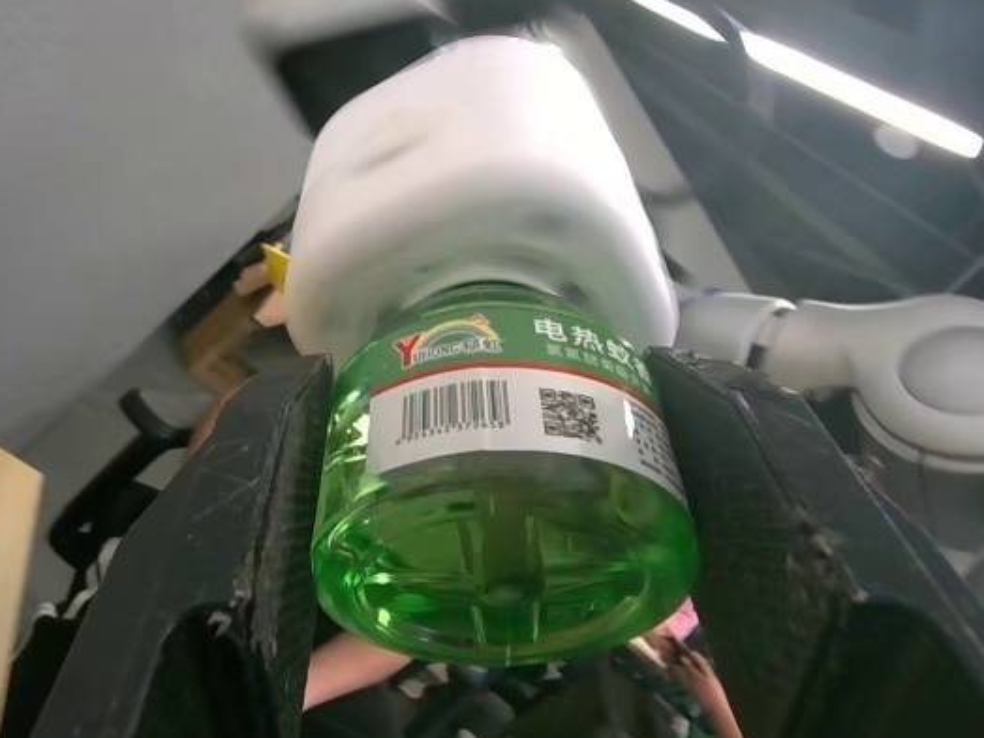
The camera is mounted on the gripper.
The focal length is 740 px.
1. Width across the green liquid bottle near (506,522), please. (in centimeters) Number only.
3.7
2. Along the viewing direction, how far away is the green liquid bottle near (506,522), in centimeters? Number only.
7.4
